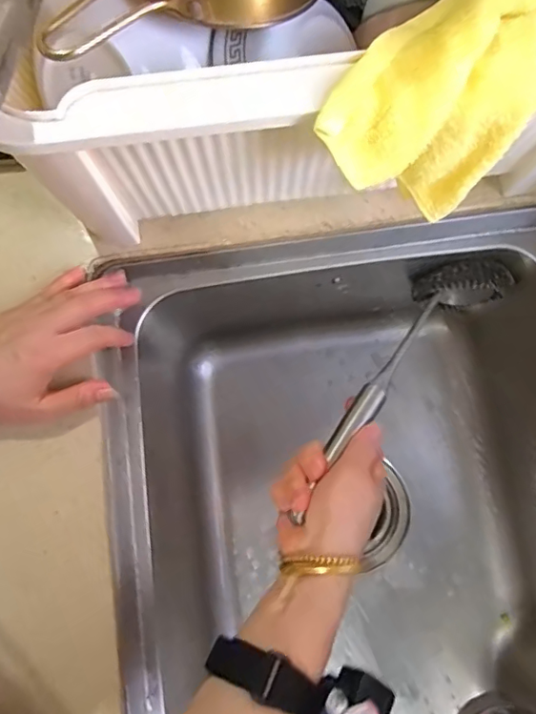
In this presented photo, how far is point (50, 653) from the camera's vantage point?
39.5 centimetres

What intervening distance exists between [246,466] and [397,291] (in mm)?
282

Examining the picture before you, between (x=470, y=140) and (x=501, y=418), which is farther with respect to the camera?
(x=501, y=418)

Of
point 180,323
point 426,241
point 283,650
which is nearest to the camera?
point 283,650

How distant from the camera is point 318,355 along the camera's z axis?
0.645 m

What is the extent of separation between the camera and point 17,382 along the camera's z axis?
373mm

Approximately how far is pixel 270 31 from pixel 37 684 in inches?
18.03

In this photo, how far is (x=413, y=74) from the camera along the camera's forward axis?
254mm

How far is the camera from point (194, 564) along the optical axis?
567 mm

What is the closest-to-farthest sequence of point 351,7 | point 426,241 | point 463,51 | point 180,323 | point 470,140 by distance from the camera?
point 463,51 → point 470,140 → point 351,7 → point 426,241 → point 180,323

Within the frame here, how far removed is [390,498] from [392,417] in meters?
0.100

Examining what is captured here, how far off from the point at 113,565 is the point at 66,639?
0.056m

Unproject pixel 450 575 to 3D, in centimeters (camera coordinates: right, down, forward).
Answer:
(20.3, 24.1, 60.1)

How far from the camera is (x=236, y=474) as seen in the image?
26.48 inches

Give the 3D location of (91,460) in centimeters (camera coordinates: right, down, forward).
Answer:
(-13.4, 7.8, 41.2)

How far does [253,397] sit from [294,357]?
2.79 inches

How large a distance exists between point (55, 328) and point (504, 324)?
0.501m

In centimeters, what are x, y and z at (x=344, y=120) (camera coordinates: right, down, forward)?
(3.9, -12.0, 26.6)

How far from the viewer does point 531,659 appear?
1.866 ft

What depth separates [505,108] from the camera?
0.263 m

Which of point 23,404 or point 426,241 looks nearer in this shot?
point 23,404

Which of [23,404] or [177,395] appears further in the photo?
[177,395]

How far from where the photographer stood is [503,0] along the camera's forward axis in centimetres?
25.9
